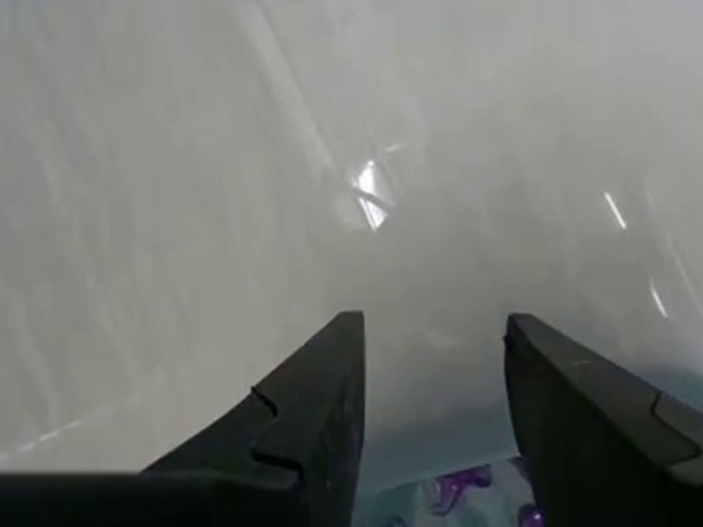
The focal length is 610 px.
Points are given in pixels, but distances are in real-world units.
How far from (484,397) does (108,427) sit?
135 millimetres

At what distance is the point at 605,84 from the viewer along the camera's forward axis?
185mm

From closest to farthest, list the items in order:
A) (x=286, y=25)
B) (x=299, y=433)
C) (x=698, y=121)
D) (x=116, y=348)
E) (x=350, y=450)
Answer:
1. (x=299, y=433)
2. (x=350, y=450)
3. (x=698, y=121)
4. (x=286, y=25)
5. (x=116, y=348)

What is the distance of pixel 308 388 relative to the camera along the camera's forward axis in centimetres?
7.7

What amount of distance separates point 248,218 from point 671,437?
0.167 metres

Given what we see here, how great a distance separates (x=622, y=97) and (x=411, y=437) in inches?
5.07

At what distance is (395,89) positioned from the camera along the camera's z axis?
0.649 feet

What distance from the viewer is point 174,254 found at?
21.8cm

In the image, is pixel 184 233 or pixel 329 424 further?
pixel 184 233

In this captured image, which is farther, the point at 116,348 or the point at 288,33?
the point at 116,348

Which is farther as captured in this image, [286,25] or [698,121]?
[286,25]

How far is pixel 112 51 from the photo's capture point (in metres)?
0.216

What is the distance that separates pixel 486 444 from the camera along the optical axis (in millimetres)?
202

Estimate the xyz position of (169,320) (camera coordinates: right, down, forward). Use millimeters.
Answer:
(-63, 20, 221)

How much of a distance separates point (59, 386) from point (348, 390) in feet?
0.610

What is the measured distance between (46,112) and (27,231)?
1.70 inches

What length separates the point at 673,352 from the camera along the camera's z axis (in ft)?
0.617

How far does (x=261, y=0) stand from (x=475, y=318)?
4.96 inches

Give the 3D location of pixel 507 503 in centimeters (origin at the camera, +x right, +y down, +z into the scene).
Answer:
(5.1, 7.8, 20.0)

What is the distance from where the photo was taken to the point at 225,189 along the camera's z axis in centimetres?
21.2

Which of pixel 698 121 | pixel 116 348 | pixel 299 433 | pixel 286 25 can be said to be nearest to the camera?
pixel 299 433

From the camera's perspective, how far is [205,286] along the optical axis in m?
0.217

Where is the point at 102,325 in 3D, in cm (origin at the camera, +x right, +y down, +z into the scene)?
(-8.8, 2.2, 22.7)
